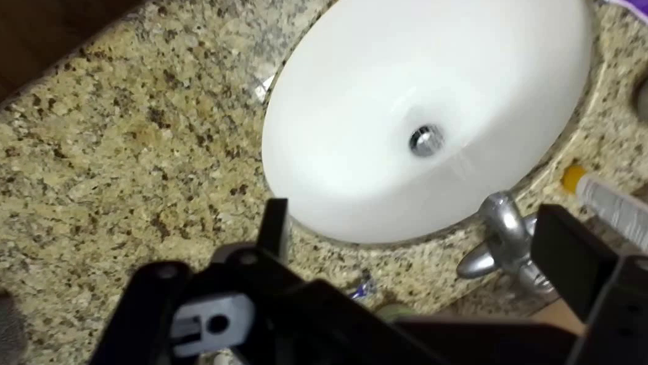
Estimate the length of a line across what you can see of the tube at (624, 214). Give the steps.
Actual size ≈ 4.3 cm
Edges: (615, 230), (635, 198)
Size in the image = √((635 − 615)² + (230 − 198)²) = 38 px
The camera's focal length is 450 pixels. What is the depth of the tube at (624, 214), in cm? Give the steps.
Distance = focal length × actual size ÷ size in the image = 450 × 4.3 ÷ 38 = 50.9 cm
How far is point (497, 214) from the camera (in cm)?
54.2
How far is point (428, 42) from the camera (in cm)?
48.5
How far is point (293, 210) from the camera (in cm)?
54.1
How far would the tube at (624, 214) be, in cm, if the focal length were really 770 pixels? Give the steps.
Distance = focal length × actual size ÷ size in the image = 770 × 4.3 ÷ 38 = 87.1 cm
